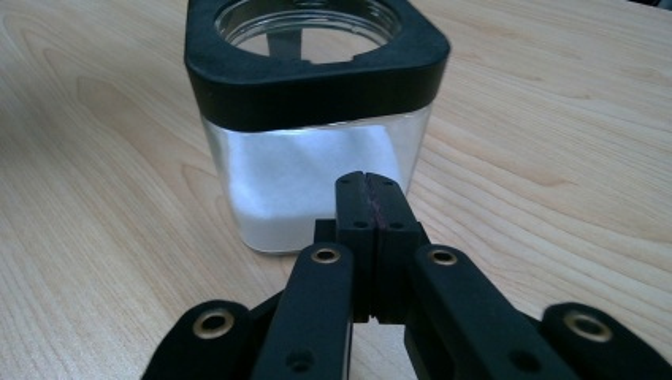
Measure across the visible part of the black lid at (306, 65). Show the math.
Real span ≈ 6.6 cm
Edges: (187, 65), (444, 65)
Span in the image = 444 - 187 = 257 px
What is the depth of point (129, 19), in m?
0.298
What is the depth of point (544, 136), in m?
0.201
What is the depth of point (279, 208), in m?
0.120
